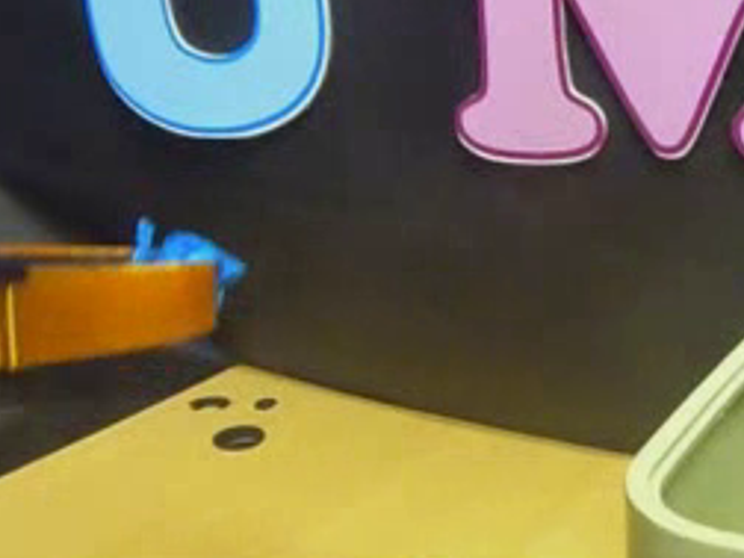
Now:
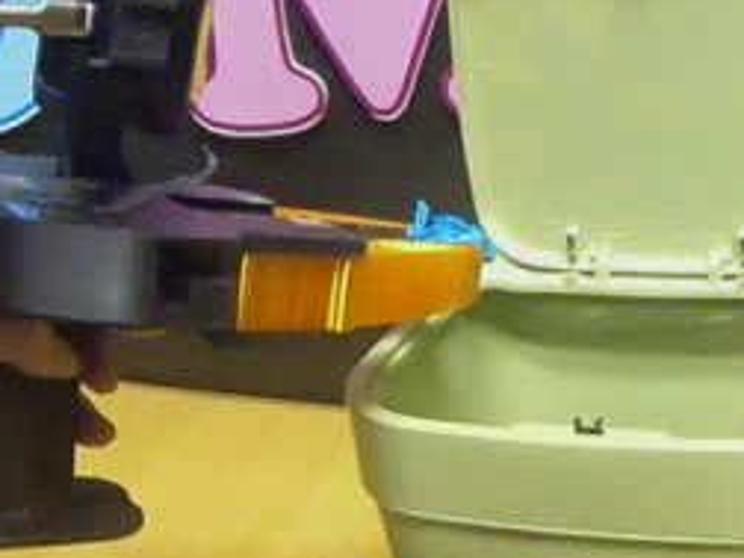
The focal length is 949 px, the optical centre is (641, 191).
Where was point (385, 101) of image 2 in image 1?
[670, 139]
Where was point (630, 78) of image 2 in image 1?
out of view
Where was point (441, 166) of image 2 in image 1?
out of view
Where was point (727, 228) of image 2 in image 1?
out of view
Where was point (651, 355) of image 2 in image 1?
out of view
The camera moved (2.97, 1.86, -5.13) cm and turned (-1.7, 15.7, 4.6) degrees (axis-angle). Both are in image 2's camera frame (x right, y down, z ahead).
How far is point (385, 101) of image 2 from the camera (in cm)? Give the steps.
Same point in image 1: (670, 139)
Lens distortion: too large to triangulate
Estimated depth ≈ 61.9 cm
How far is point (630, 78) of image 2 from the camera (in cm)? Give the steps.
Same point in image 1: out of view, so can't triangulate
Estimated depth ≈ 42.9 cm
